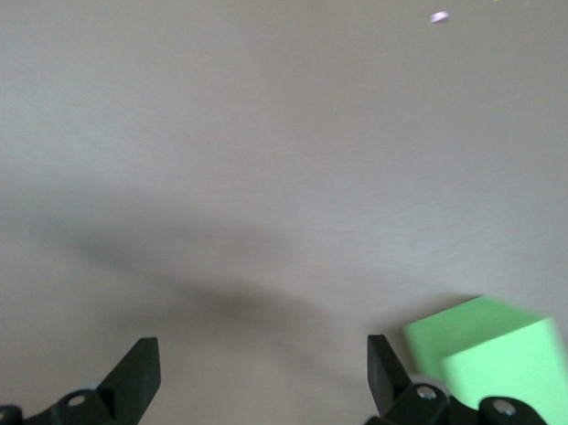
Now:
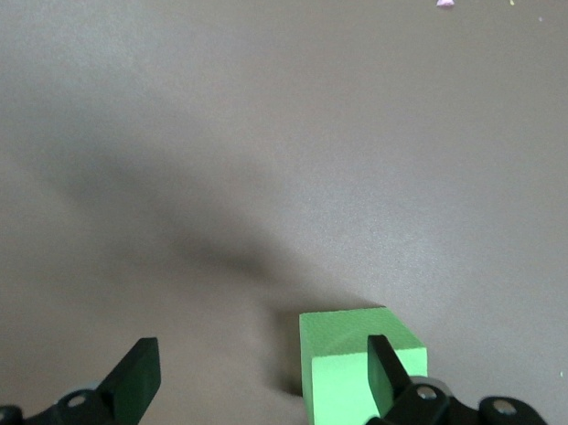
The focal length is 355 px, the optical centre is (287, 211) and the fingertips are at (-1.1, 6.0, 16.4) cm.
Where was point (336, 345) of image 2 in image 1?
[459, 342]
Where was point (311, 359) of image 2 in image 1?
[440, 361]
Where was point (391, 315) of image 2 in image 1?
[493, 301]
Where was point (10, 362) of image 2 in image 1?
out of view
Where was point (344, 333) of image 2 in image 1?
[457, 329]
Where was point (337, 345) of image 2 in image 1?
[459, 342]
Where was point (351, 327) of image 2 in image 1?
[461, 322]
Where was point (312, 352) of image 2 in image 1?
[437, 354]
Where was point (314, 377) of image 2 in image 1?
[453, 375]
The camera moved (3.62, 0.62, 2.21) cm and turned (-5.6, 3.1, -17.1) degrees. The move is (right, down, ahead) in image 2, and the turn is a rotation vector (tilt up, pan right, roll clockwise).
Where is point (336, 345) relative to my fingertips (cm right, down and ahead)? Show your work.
Same point in image 1: (459, 342)
Lens distortion: small
Without the rotation = (459, 342) rotated by (5.6, -3.1, 17.1) degrees = (392, 341)
Disparity in x = 392 - 336 = 56 px
Pixels from centre = 392 - 287 = 105 px
Depth = (focal length * move right - pixels from centre * move ahead) / disparity = (355 * 3.62 - 105 * 2.21) / 56 = (1285.1 - 232.05) / 56 = 1053.05 / 56 = 18.8 cm
Right of the camera = (x - centre x) * depth / focal length = (336 - 287) * 18.8 / 355 = 2.6 cm
Down from the camera = (y - centre y) * depth / focal length = (345 - 211) * 18.8 / 355 = 7.1 cm
Offset = (right, down, depth) - fingertips = (2.6, 7.1, 18.8) - (-1.1, 6.0, 16.4) = (3.7, 1.1, 2.4) cm
Between the fingers? no
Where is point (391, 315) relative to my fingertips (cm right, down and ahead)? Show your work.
Same point in image 1: (493, 301)
Lens distortion: small
Without the rotation = (493, 301) rotated by (5.6, -3.1, 17.1) degrees = (435, 314)
Disparity in x = 435 - 391 = 44 px
Pixels from centre = 435 - 287 = 148 px
Depth = (focal length * move right - pixels from centre * move ahead) / disparity = (355 * 3.62 - 148 * 2.21) / 44 = (1285.1 - 327.08) / 44 = 958.02 / 44 = 21.8 cm
Right of the camera = (x - centre x) * depth / focal length = (391 - 287) * 21.8 / 355 = 6.4 cm
Down from the camera = (y - centre y) * depth / focal length = (315 - 211) * 21.8 / 355 = 6.4 cm
Offset = (right, down, depth) - fingertips = (6.4, 6.4, 21.8) - (-1.1, 6.0, 16.4) = (7.5, 0.4, 5.4) cm
Between the fingers? no
